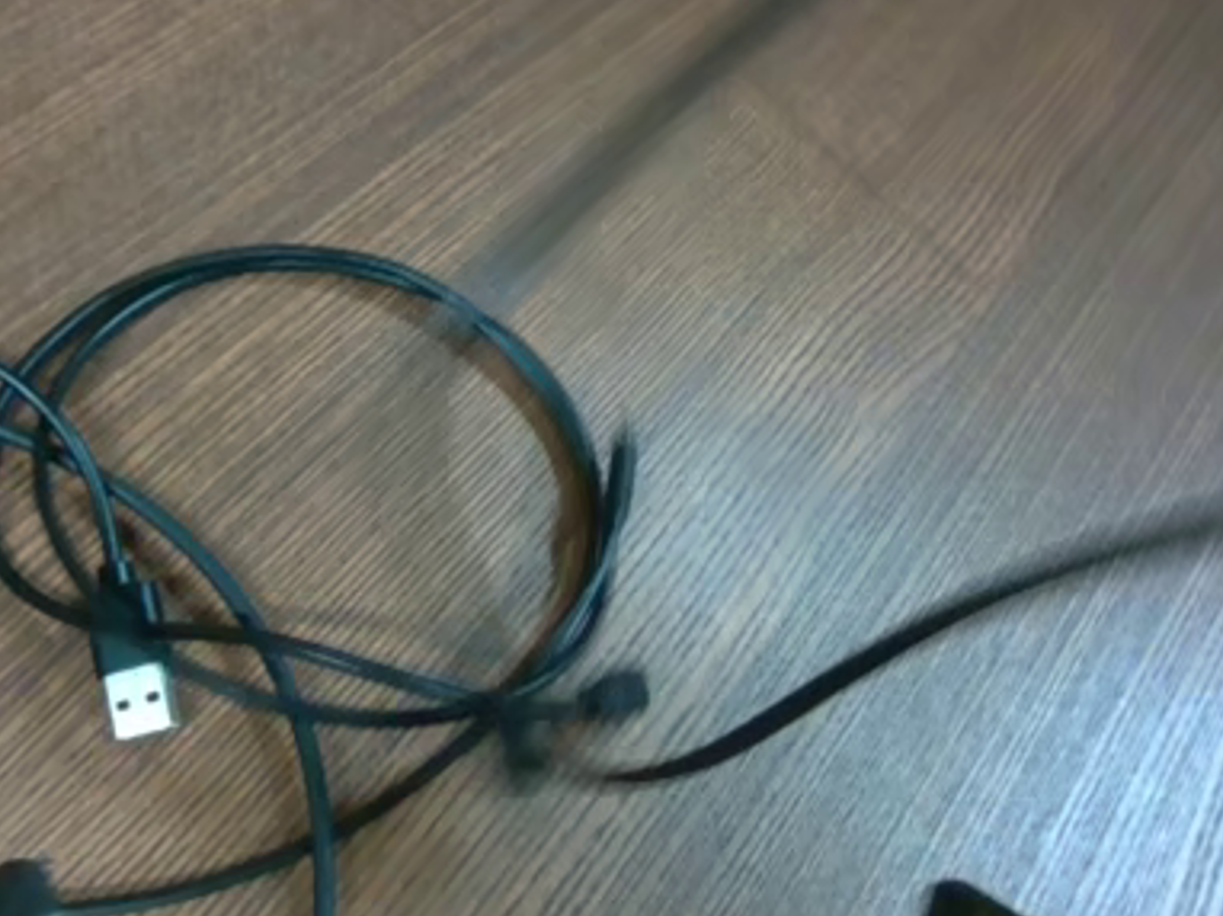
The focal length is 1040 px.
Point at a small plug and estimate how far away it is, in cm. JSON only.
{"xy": [132, 667], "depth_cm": 20.4}
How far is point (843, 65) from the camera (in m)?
0.341
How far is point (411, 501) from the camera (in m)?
0.240
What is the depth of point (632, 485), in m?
0.257
